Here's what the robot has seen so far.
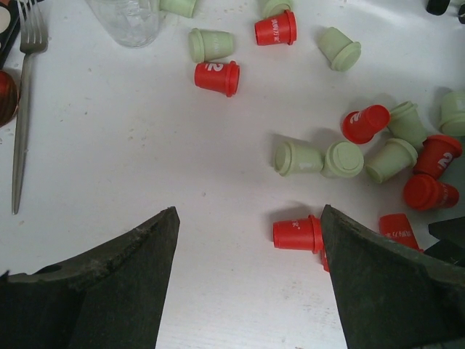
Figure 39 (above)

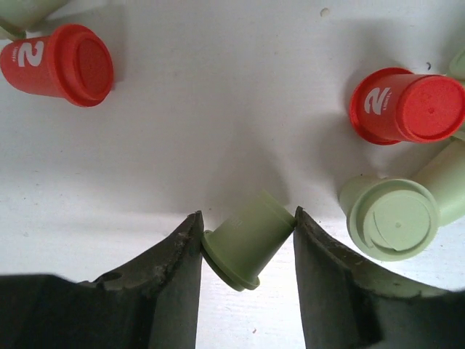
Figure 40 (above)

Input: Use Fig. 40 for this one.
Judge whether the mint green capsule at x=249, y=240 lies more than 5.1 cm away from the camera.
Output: Yes.
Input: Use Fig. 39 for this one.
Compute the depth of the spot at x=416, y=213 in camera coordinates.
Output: 29.9 cm.
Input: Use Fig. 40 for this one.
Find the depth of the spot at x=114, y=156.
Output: 15.7 cm.
